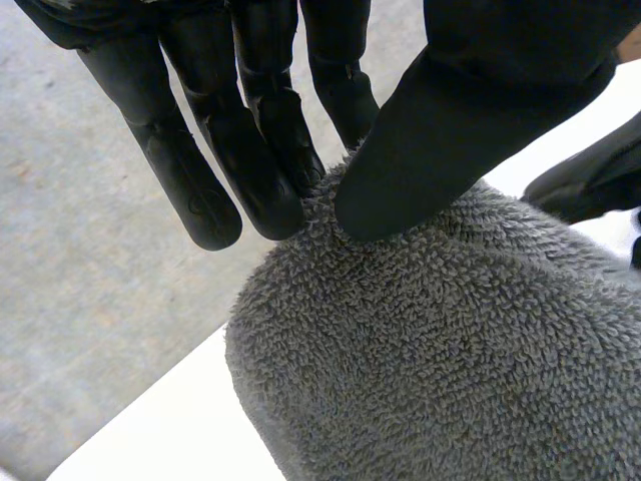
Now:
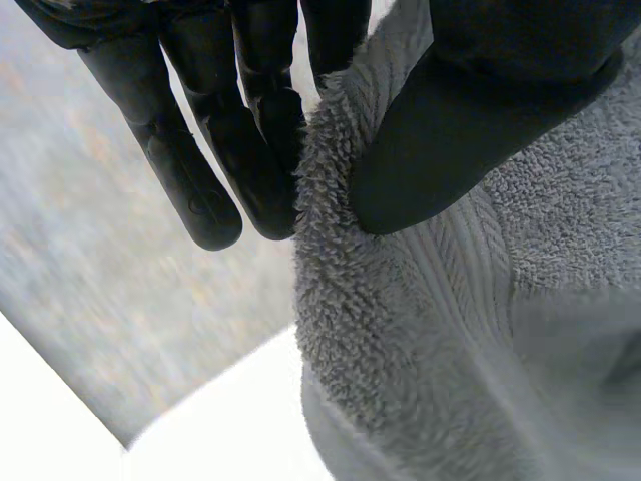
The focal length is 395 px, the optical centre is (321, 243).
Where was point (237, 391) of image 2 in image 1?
[152, 411]
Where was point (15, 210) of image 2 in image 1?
out of view
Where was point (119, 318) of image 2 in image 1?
[14, 354]
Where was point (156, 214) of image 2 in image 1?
[48, 242]
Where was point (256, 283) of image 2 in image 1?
[165, 300]
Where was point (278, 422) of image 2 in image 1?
[189, 435]
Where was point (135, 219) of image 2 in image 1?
[24, 249]
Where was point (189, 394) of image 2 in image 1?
[103, 422]
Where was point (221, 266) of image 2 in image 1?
[126, 287]
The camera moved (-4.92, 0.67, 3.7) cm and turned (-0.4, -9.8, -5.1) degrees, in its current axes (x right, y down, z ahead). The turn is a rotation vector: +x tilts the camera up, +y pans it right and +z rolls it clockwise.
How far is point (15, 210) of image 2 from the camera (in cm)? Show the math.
Match in image 1: out of view, so can't triangulate
Estimated depth ≈ 59.8 cm
